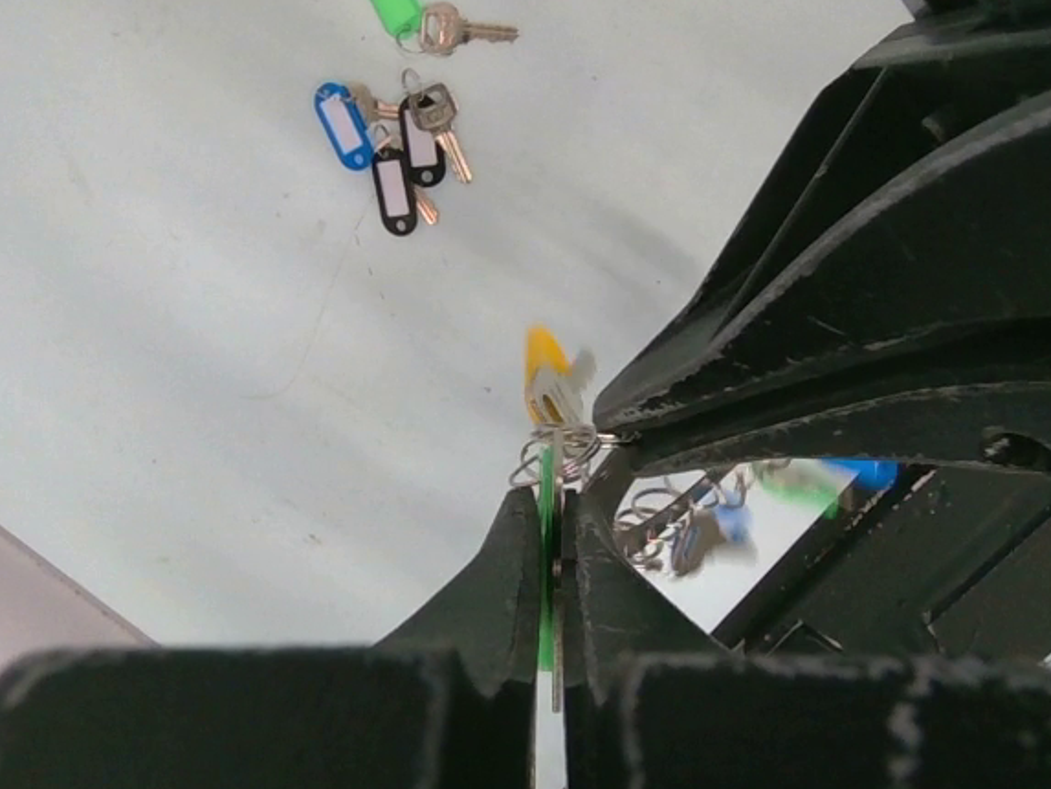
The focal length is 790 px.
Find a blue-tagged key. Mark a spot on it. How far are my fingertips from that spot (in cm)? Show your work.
Where the fingertips would meet: pixel (554, 504), depth ≈ 14.9 cm
Blue-tagged key: pixel (338, 112), depth ≈ 43.5 cm
Forward = object depth − fingertip depth = 43.5 − 14.9 = 28.6 cm
Right of the fingertips ≈ -12.3 cm
Down from the fingertips ≈ -17.9 cm
Distance = √(forward² + right² + down²) = √(28.6² + (-12.3)² + (-17.9)²) = 35.9 cm
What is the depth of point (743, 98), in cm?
38.7
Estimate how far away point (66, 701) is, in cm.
3.3
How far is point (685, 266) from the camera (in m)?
0.419
